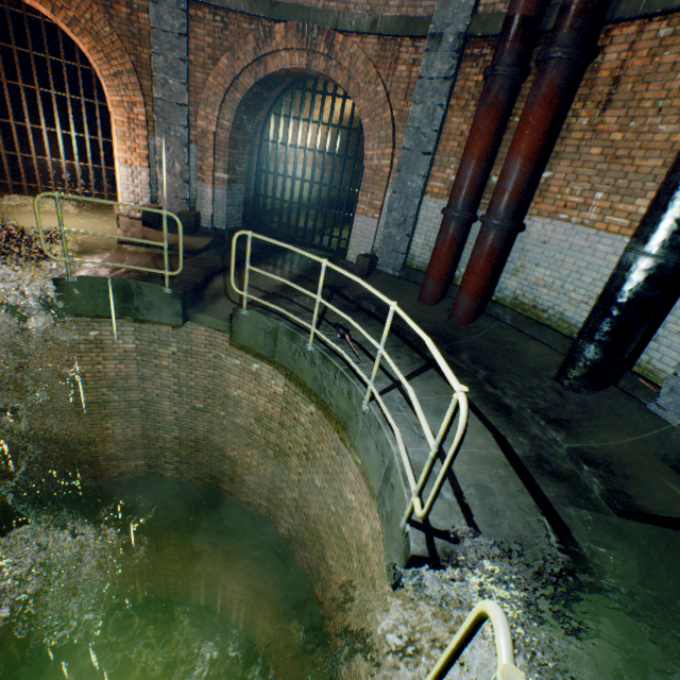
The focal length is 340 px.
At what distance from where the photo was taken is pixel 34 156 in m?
8.95

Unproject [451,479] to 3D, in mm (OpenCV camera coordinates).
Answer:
(1010, 1271, 3092)

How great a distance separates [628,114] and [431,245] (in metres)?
3.35

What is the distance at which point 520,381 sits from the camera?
15.8 ft

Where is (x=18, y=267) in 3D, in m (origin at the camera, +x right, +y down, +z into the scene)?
(-5.63, -1.28, 5.96)

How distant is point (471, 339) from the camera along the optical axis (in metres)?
5.79

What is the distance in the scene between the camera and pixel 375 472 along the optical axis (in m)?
3.67

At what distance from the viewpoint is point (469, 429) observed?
381 cm

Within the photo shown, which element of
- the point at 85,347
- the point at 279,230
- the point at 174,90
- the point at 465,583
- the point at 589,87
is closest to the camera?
the point at 465,583

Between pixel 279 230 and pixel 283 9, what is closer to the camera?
pixel 283 9

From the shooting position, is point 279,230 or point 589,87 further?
point 279,230

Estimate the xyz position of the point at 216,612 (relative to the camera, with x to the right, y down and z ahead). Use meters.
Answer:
(-3.82, 8.40, 10.48)

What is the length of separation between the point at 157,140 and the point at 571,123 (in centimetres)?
797

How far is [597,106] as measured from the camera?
474cm

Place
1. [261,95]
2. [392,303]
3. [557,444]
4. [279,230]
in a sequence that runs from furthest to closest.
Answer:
[279,230] → [261,95] → [557,444] → [392,303]

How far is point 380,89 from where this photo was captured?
21.8 feet

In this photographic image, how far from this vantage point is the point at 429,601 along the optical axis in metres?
2.60

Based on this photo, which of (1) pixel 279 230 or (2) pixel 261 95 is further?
(1) pixel 279 230

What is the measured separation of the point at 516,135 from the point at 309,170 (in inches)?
479

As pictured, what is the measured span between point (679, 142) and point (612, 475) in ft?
13.0

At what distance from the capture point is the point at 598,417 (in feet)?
13.7

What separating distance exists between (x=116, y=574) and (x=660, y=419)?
12.6 m

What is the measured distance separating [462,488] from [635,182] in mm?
4582
